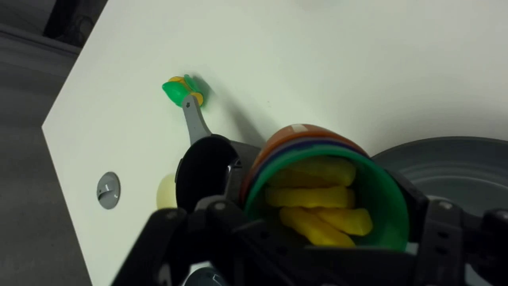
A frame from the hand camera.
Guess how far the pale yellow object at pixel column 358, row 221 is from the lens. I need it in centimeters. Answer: approx. 16 centimeters
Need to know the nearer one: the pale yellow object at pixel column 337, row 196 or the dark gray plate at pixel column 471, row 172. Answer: the pale yellow object
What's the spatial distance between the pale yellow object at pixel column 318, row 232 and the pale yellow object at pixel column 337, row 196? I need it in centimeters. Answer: approx. 2 centimeters
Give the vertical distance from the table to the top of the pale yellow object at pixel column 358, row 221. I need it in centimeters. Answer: approx. 17 centimeters
